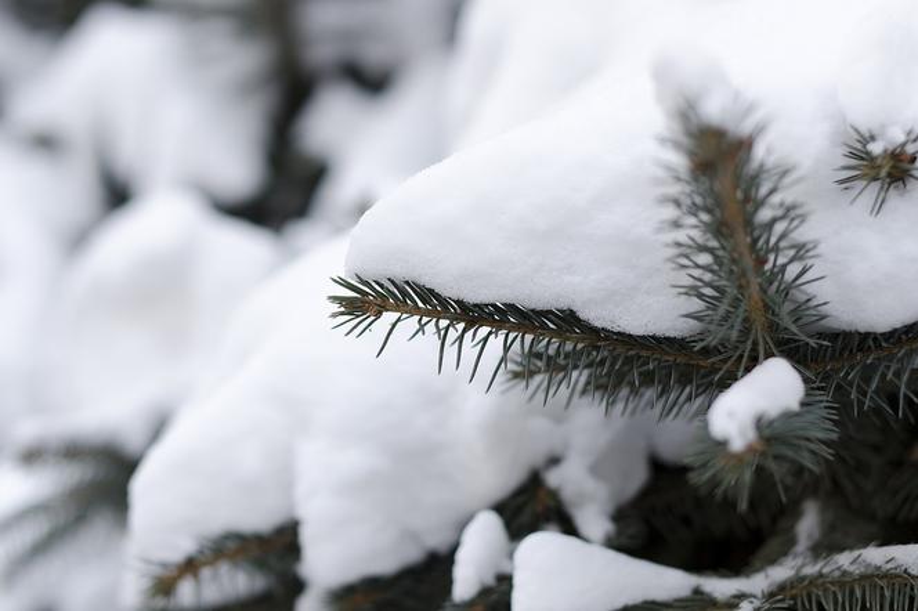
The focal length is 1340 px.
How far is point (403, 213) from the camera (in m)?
0.539
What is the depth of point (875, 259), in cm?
51.5
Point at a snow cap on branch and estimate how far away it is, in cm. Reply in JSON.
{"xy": [755, 402], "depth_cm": 46.1}
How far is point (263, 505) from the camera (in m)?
0.673
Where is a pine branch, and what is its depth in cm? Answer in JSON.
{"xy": [534, 344], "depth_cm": 53.9}
